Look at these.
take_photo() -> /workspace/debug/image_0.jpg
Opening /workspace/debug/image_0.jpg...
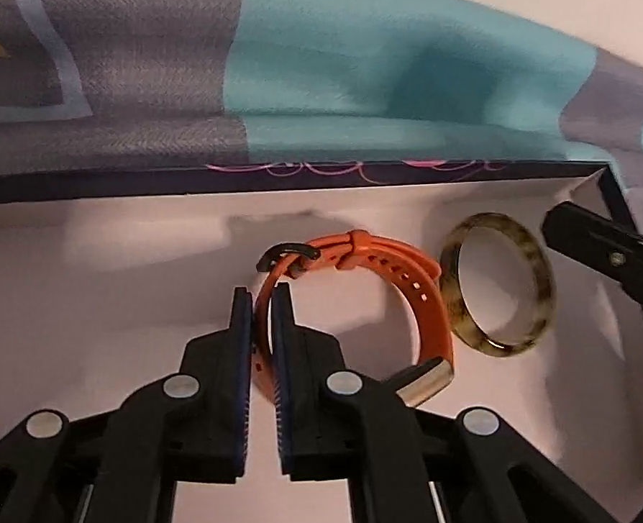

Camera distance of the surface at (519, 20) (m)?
Approx. 0.212 m
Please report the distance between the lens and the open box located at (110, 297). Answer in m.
Approx. 0.125 m
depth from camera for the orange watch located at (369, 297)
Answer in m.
Approx. 0.157 m
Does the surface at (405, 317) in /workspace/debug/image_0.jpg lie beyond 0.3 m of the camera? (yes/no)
No
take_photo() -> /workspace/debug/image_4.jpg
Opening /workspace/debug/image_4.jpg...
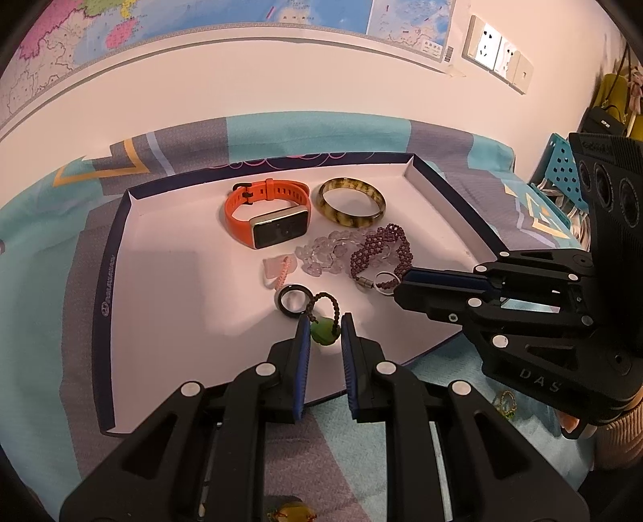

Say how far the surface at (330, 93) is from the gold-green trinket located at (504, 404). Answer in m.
Approx. 0.355 m
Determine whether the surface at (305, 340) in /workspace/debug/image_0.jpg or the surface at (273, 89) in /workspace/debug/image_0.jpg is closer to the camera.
The surface at (305, 340) in /workspace/debug/image_0.jpg
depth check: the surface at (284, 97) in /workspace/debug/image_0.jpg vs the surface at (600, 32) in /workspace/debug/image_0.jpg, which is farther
The surface at (600, 32) in /workspace/debug/image_0.jpg
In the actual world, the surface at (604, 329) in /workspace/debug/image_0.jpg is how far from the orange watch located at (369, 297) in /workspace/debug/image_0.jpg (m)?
Approx. 0.147 m
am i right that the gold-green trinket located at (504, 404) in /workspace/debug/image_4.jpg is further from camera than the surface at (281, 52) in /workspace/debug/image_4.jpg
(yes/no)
No
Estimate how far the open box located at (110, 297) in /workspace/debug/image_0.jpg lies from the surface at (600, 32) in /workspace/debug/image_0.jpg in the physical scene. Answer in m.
Approx. 0.341 m
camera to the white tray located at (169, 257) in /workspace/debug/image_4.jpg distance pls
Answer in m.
Approx. 0.153 m
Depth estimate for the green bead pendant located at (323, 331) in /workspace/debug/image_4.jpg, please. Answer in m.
Approx. 0.133 m
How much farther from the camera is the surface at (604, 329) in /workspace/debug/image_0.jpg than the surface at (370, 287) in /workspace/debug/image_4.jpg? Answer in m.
0.043 m
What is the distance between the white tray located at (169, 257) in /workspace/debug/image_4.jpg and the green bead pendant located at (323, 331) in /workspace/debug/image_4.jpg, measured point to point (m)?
Approx. 0.120 m
